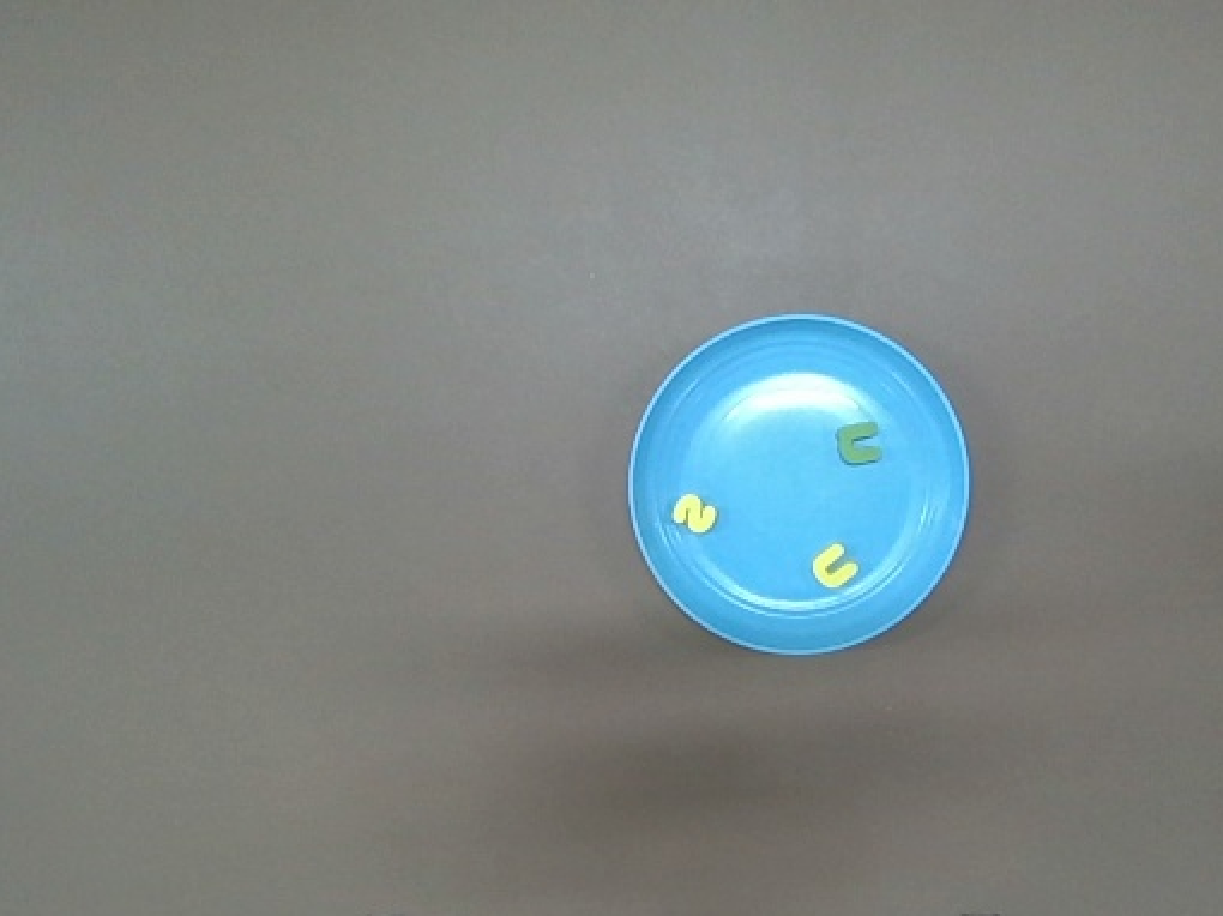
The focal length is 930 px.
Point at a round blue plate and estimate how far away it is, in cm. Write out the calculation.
Pixel: (799, 454)
Endpoints: (629, 484), (967, 484)
Apparent size = 967 - 629 = 338 px
True size ≈ 19.7 cm
Depth = focal length × true size / apparent size = 930 × 19.7 / 338 = 54.2 cm
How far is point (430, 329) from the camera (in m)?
0.55
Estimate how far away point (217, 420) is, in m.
0.56
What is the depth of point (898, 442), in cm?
55.2
